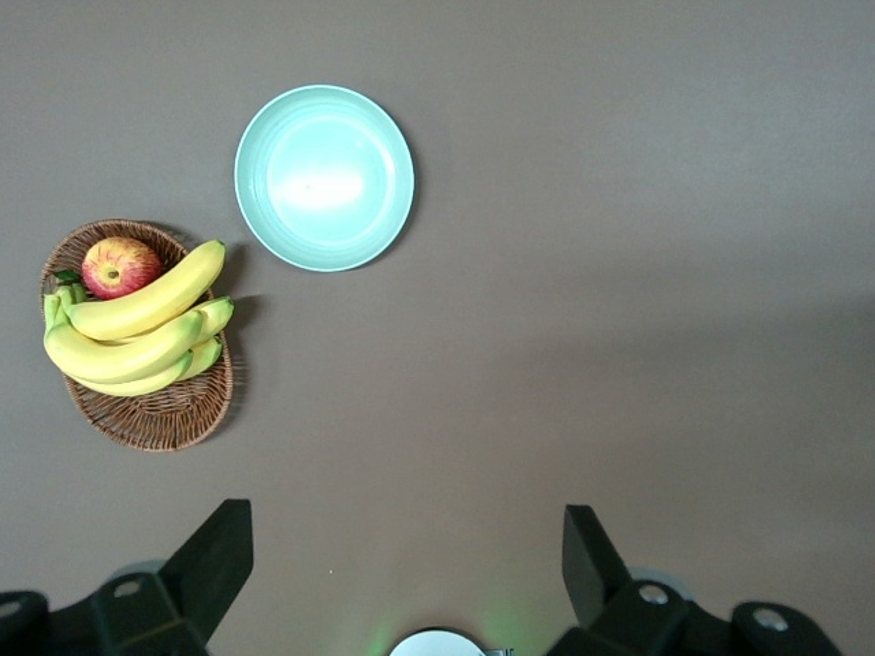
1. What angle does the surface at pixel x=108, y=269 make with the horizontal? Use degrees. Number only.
9
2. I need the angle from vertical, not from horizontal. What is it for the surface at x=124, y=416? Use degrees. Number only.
54
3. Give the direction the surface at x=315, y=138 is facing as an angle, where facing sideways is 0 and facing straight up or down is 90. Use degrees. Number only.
89
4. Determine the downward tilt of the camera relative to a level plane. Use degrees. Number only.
78
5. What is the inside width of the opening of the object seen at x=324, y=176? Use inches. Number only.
7.3
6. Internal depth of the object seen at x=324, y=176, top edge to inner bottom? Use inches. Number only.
0.7
